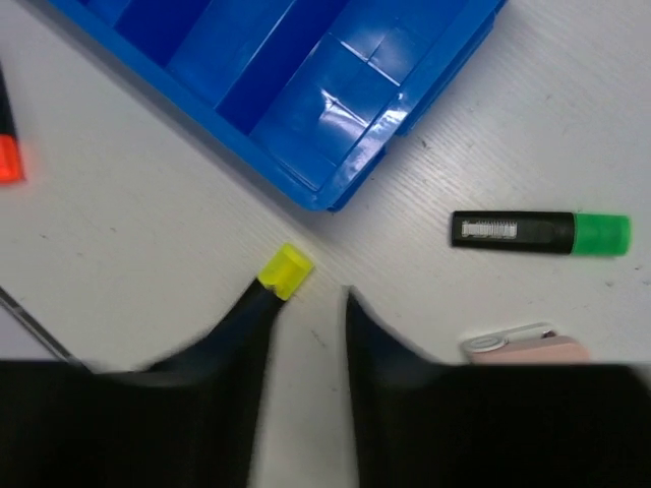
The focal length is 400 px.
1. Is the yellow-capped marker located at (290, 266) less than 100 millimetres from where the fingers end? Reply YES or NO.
NO
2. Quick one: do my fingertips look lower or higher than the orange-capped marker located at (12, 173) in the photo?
lower
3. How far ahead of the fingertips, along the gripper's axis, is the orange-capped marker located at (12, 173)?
15.6 centimetres
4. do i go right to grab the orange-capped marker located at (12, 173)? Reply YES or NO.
NO
